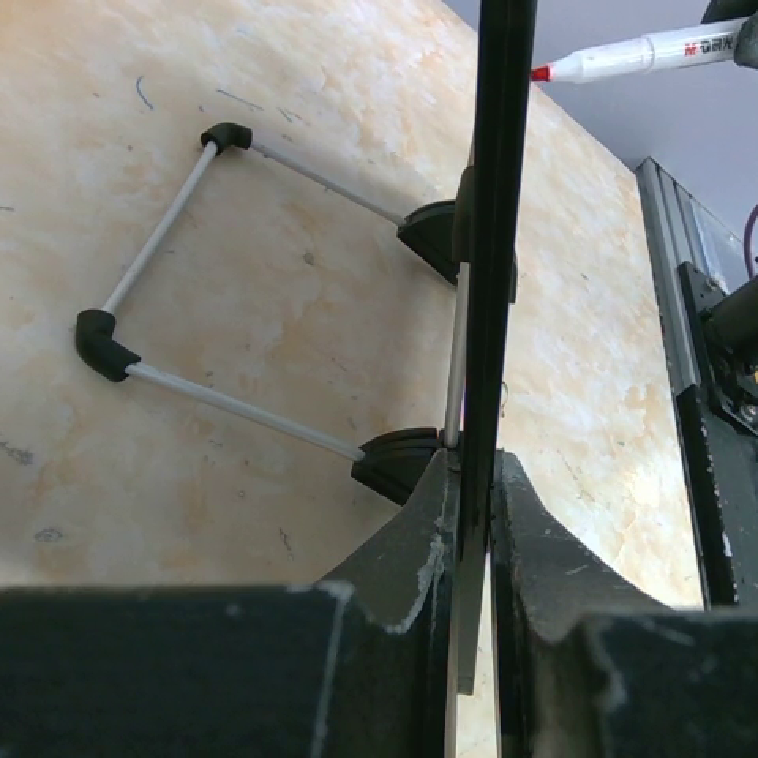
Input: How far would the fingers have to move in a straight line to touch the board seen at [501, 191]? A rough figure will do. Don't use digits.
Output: Eight centimetres.
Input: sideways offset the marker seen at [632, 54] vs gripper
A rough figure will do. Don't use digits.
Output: Right: four centimetres.
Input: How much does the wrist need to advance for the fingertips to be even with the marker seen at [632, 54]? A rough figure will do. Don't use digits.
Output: Ten centimetres.
